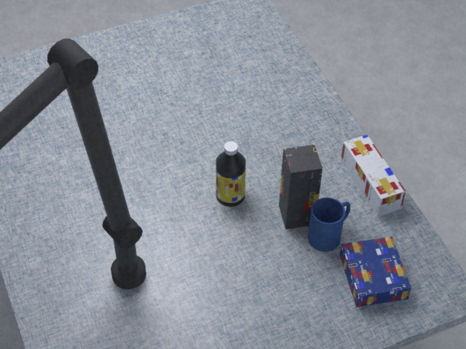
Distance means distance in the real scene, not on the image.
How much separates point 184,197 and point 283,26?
2.213ft

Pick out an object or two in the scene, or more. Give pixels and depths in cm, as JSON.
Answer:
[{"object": "mug", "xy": [325, 232], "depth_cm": 199.5}]

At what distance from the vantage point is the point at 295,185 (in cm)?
197.1

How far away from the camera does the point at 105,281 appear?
6.550ft

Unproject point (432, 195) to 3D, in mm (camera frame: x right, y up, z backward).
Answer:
(684, -71, -3070)

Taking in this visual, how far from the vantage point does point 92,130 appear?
5.165ft

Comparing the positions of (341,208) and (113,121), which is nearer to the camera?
(341,208)

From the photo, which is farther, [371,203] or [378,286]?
[371,203]

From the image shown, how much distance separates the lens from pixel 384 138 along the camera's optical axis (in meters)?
3.236

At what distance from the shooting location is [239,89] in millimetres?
2386

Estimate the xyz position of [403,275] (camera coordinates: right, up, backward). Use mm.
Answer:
(373, -220, -1959)

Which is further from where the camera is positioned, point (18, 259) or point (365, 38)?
point (365, 38)

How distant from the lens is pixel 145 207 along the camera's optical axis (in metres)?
2.130

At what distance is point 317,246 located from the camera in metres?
2.045

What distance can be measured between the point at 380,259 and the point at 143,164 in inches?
24.89

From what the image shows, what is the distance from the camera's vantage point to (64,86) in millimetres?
1453

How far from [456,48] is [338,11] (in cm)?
50.2

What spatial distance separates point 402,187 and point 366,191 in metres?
0.089
